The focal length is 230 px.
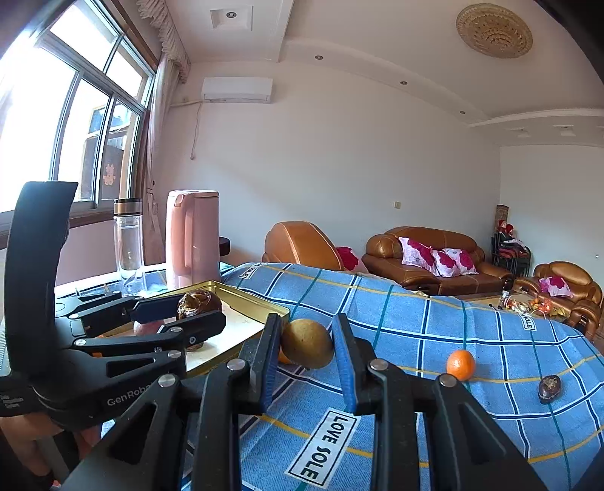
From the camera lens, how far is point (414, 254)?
2262 millimetres

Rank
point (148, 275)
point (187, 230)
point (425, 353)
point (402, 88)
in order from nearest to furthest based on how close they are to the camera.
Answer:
point (425, 353) < point (187, 230) < point (148, 275) < point (402, 88)

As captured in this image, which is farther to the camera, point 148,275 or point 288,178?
point 288,178

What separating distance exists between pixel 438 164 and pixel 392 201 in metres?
1.048

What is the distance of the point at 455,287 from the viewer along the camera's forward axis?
2.041 metres

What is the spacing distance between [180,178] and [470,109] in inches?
165.05

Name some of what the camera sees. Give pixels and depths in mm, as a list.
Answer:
- yellow-brown fruit [306,343]: 109 mm

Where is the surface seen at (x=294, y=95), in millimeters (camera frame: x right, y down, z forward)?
(-117, -1924, 2214)

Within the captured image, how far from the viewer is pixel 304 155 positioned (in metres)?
2.434

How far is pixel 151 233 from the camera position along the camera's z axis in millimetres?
1973

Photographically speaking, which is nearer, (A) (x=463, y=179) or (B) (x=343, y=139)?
(B) (x=343, y=139)

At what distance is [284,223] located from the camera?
5.368 ft

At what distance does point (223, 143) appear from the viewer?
2.229 m

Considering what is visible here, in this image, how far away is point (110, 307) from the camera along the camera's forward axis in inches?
4.83

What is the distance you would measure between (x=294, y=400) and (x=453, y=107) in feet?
13.176

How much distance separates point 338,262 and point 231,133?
1947 millimetres

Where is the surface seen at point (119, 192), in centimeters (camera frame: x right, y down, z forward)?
(-181.7, -66.6, 165.8)

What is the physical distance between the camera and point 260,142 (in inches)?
90.94
